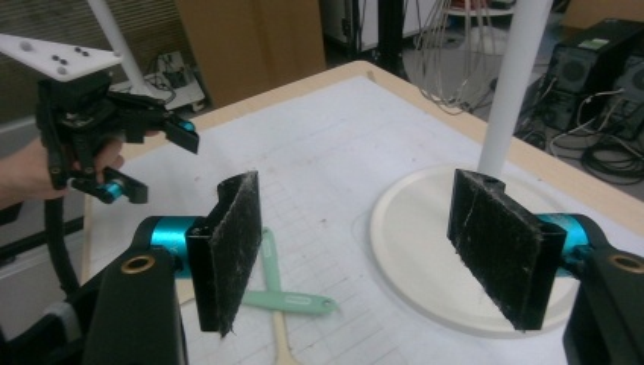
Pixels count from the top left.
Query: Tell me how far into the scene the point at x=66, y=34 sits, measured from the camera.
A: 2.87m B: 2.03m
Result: B
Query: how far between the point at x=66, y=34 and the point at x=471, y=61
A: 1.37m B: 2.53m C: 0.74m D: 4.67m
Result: B
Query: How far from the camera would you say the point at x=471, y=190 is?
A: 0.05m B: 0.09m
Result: B
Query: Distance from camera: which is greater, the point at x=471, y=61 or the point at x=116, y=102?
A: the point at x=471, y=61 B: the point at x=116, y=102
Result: A
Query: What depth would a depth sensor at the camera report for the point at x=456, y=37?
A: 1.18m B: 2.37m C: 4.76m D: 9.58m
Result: B
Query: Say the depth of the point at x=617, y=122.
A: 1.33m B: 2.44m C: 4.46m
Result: A
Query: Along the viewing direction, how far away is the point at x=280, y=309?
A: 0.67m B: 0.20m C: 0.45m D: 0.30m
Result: D
